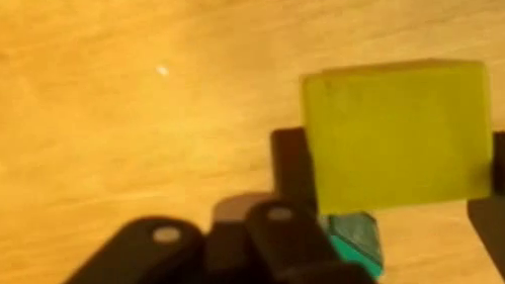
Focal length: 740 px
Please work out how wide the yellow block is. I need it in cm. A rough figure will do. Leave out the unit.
4

